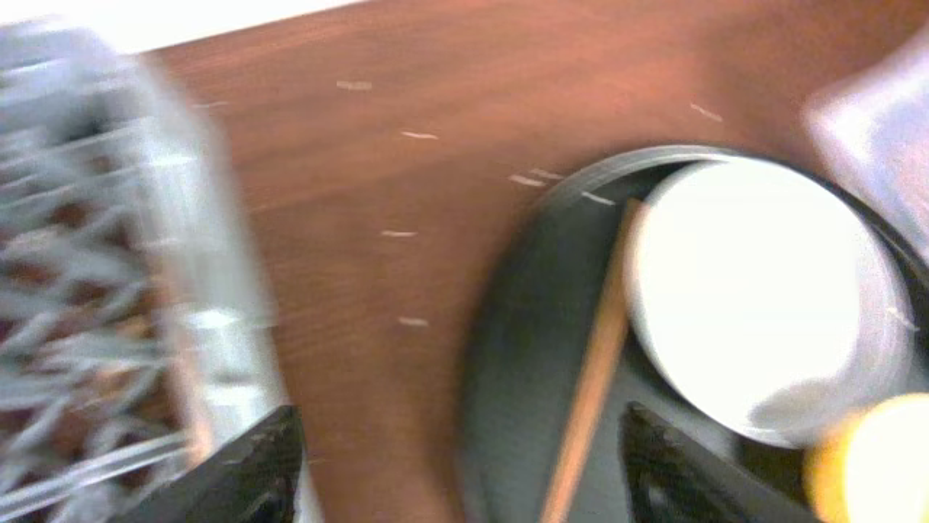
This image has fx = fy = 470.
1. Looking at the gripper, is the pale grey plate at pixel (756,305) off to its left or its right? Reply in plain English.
The lateral correction needed for the pale grey plate at pixel (756,305) is to the right.
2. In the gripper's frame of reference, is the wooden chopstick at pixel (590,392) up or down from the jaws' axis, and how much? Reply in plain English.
The up/down offset of the wooden chopstick at pixel (590,392) from the tool axis, in the tool frame, is 14.2 centimetres down.
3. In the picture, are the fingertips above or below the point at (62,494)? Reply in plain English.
In the picture, the fingertips are above the point at (62,494).
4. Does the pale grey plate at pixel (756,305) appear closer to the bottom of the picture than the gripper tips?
No.
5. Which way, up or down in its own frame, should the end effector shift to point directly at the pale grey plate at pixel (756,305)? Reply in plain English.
To aim directly at the pale grey plate at pixel (756,305), the end effector must shift, in its own frame, down.
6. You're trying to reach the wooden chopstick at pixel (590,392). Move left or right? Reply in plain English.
To grasp the wooden chopstick at pixel (590,392), the jaws have to slide right.
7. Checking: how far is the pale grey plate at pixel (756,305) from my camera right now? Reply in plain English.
The pale grey plate at pixel (756,305) appears at a camera distance of 33.1 centimetres.
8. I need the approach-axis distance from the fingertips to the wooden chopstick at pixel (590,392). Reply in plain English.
The gripper's remaining advance to be level with the wooden chopstick at pixel (590,392) is 17.0 centimetres.
